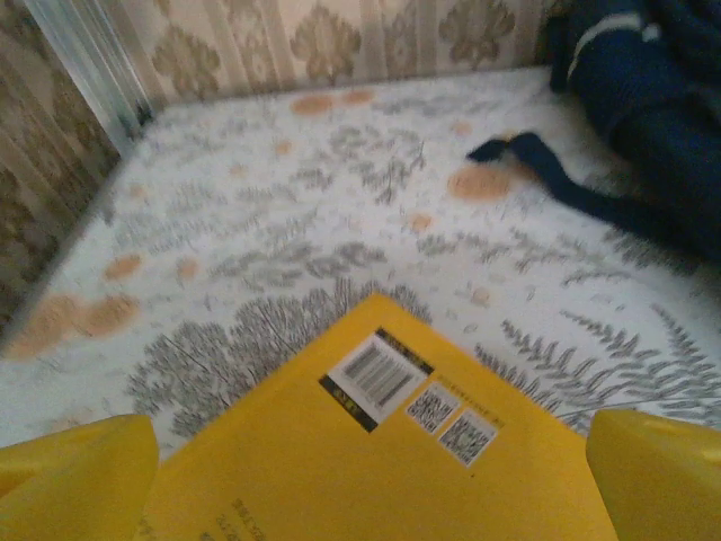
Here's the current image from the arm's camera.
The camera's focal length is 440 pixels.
farther from camera (the spot at (464, 517) vs the spot at (3, 273)) ... spot at (3, 273)
farther from lens, the spot at (205, 521) or the spot at (586, 251) ... spot at (586, 251)
the spot at (123, 426) distance to camera (cm) ... 8.3
dist the spot at (205, 521) to the spot at (464, 517) (cm) ... 9.2
sensor-to-spot at (469, 231) distance (cm) ... 26.0
sensor-to-spot at (415, 432) distance (cm) ... 16.9
the spot at (123, 426) distance from the spot at (3, 273) (cm) ... 32.7
